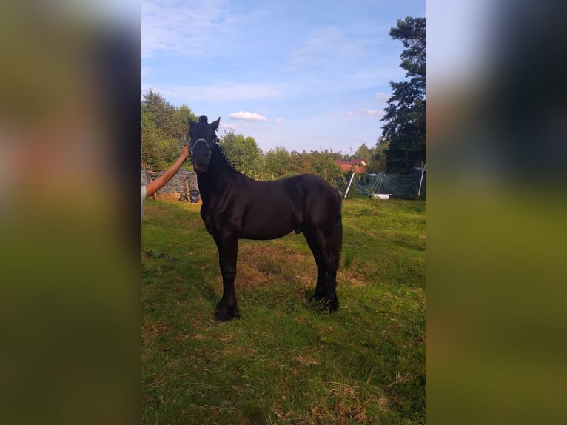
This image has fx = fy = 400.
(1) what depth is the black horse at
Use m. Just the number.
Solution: 4.93
